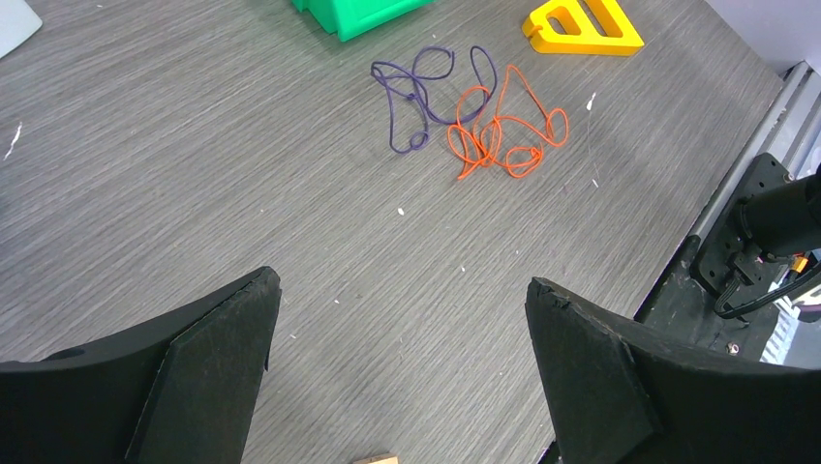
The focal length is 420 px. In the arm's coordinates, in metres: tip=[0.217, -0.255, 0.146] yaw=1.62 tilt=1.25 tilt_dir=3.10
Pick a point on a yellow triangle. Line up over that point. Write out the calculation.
Yellow triangle: at (583, 41)
Where the gripper would land: (346, 332)
Error right in the image ≈ 0.211 m
Error up in the image ≈ 0.283 m
Image right, in the arm's axes = (cos(yaw), sin(yaw)) = (cos(1.62), sin(1.62)) = (-0.049, 0.999)
Image up, in the arm's axes = (-sin(yaw), cos(yaw)) = (-0.999, -0.049)
Move = error right × image right + error up × image up = 0.211 × (-0.049, 0.999) + 0.283 × (-0.999, -0.049) = (-0.293, 0.197) m
Target = tip + move = (0.217, -0.255) + (-0.293, 0.197) = (-0.076, -0.058) m
Length of the move = √((-0.293)² + 0.197²) = 0.353 m
Lined up before the move (within 0.02 m)? 0.353 ≥ 0.02, so no
